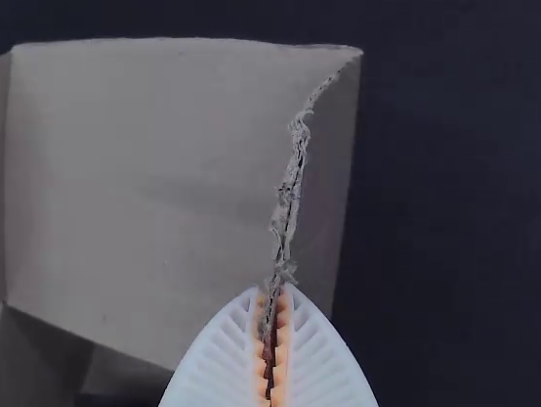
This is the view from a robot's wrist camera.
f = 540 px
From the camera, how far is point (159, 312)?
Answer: In camera coordinates, point (159, 312) has a depth of 20.3 cm.
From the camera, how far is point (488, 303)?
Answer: In camera coordinates, point (488, 303) has a depth of 26.4 cm.
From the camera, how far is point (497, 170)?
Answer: In camera coordinates, point (497, 170) has a depth of 29.3 cm.
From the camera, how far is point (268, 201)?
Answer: In camera coordinates, point (268, 201) has a depth of 19.0 cm.
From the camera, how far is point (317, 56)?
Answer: In camera coordinates, point (317, 56) has a depth of 18.1 cm.
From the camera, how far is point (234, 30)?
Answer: In camera coordinates, point (234, 30) has a depth of 39.8 cm.
